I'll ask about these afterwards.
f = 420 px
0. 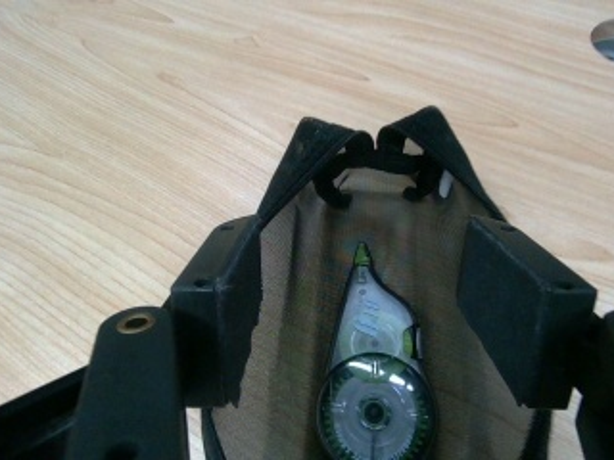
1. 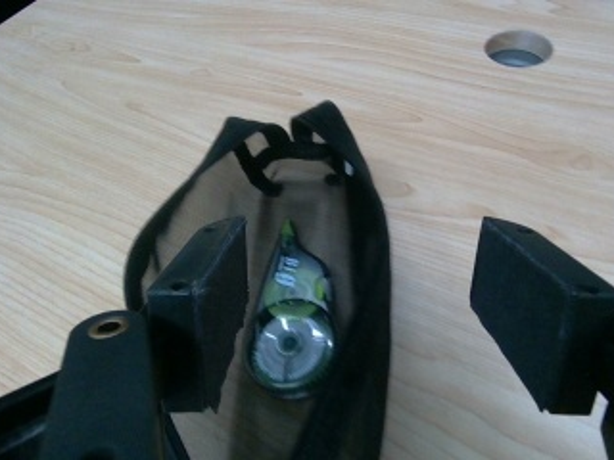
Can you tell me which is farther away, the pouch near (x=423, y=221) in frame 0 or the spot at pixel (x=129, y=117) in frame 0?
The spot at pixel (x=129, y=117) in frame 0
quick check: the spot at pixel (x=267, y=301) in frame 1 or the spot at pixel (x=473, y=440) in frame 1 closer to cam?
The spot at pixel (x=473, y=440) in frame 1
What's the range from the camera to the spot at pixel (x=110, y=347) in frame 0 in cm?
6 cm
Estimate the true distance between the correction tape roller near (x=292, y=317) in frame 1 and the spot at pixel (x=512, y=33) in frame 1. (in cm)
30 cm
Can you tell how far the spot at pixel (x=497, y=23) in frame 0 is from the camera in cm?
29 cm
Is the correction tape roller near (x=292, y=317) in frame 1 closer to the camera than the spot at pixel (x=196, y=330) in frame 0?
No
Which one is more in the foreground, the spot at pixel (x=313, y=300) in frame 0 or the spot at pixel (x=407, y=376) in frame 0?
The spot at pixel (x=407, y=376) in frame 0
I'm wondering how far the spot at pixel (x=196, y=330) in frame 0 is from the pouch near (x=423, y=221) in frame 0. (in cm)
17 cm
